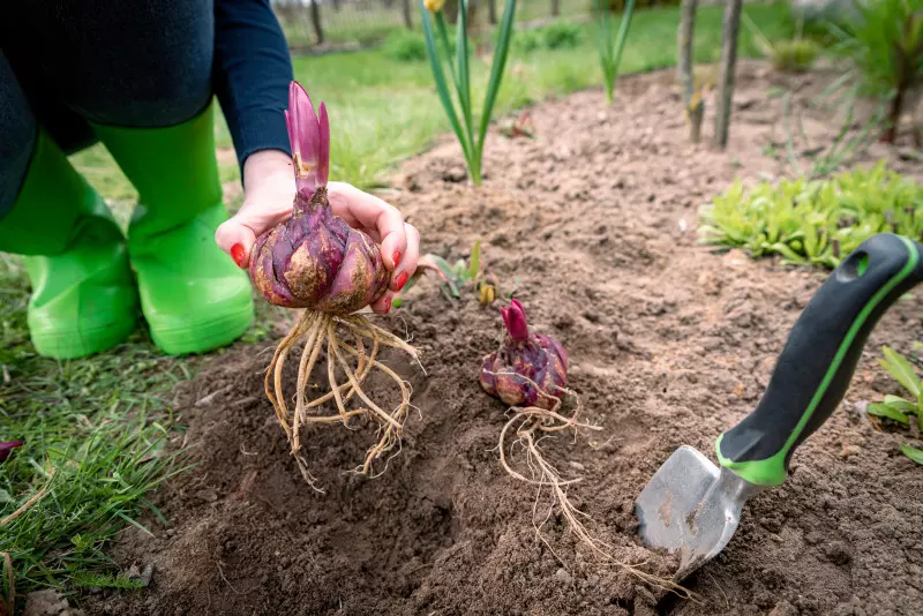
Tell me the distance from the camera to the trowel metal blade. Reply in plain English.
In this image, the depth of the trowel metal blade is roughly 0.45 metres.
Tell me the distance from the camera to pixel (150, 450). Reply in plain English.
In this image, the depth of pixel (150, 450) is roughly 0.55 metres.
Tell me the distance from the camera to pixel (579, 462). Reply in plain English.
In this image, the depth of pixel (579, 462) is roughly 0.53 metres.
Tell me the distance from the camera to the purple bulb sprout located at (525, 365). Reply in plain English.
In this image, the depth of the purple bulb sprout located at (525, 365) is roughly 0.53 metres.
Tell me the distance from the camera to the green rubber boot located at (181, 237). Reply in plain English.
In this image, the depth of the green rubber boot located at (181, 237) is roughly 0.69 metres.
